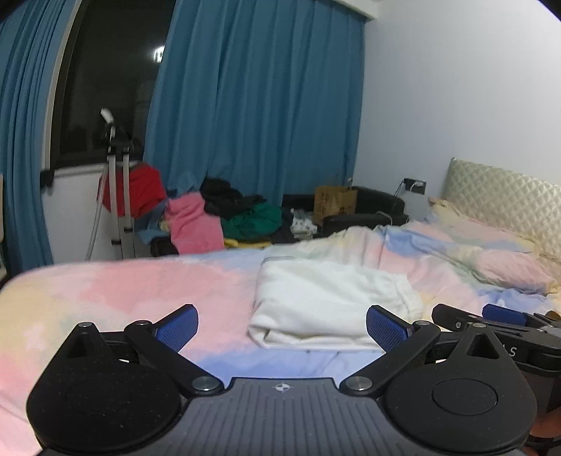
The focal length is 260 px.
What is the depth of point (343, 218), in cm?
143.1
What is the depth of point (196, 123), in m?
1.61
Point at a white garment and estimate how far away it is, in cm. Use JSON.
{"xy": [306, 315], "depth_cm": 56.7}
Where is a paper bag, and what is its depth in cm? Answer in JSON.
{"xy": [333, 200], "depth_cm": 179.0}
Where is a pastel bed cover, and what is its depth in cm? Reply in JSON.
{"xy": [458, 262], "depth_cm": 84.9}
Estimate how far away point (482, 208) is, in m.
1.15
